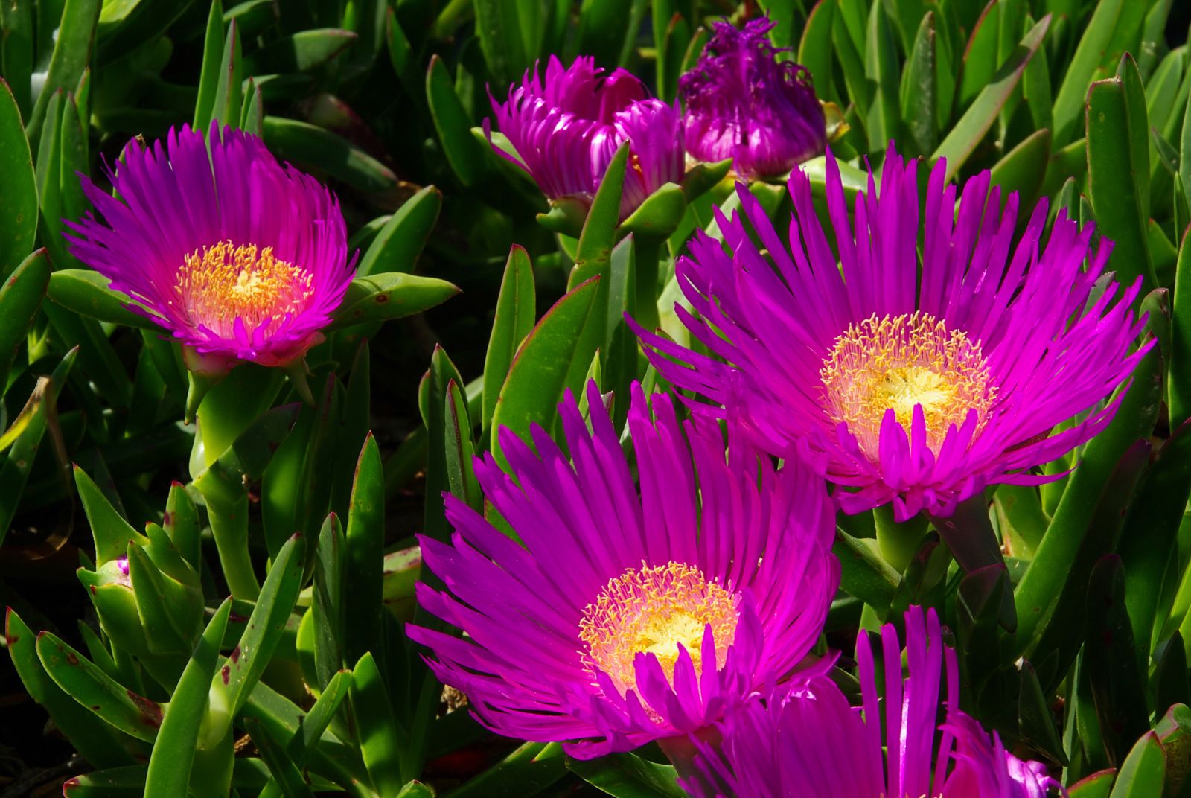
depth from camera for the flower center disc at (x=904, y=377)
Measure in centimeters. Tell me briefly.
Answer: Along the camera's viewing axis, the flower center disc at (x=904, y=377) is 34.4 cm out.
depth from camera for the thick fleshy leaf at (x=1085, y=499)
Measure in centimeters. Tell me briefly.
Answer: Along the camera's viewing axis, the thick fleshy leaf at (x=1085, y=499) is 34.4 cm out.
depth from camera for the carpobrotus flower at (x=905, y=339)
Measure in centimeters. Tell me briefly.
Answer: Along the camera's viewing axis, the carpobrotus flower at (x=905, y=339) is 34.7 cm out.
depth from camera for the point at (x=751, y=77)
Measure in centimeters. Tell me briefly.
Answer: Along the camera's viewing axis, the point at (x=751, y=77) is 45.2 cm out.
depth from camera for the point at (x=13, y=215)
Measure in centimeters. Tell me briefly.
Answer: Along the camera's viewing axis, the point at (x=13, y=215) is 41.5 cm out.
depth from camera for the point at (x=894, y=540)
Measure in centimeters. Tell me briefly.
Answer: Along the camera's viewing axis, the point at (x=894, y=540) is 32.3 cm out.
